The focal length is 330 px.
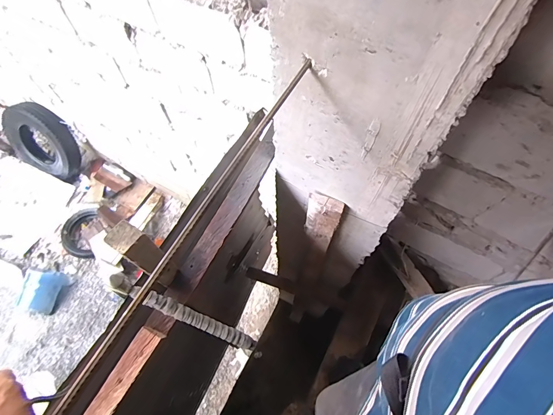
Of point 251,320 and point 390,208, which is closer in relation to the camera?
point 390,208

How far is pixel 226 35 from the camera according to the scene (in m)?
1.176

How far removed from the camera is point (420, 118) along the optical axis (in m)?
0.492

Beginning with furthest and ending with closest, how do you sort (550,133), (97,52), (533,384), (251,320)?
(251,320), (97,52), (550,133), (533,384)

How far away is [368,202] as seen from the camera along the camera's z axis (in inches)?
28.90

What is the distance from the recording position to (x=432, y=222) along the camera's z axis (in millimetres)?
1117

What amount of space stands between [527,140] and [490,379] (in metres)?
0.607

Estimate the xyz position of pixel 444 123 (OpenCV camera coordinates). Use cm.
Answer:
(24.2, -12.0, 48.2)

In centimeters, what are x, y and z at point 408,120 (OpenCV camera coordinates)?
(19.9, -13.1, 50.5)

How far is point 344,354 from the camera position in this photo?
46.75 inches

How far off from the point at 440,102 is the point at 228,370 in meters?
2.366

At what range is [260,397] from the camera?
6.974 feet

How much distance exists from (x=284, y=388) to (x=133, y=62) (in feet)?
6.913

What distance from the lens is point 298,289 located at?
1.389 m

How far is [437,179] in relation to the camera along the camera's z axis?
929 millimetres

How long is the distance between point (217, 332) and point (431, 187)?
2.334ft

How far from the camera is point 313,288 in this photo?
4.476 feet

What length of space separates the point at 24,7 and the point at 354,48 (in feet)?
6.868

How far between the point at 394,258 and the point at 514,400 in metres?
1.135

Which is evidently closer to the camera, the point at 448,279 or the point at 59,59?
the point at 448,279

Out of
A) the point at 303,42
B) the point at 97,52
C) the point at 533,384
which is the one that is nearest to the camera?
the point at 533,384

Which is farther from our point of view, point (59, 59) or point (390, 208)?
point (59, 59)

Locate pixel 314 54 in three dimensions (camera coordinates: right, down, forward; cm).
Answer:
(5.5, -22.4, 48.8)
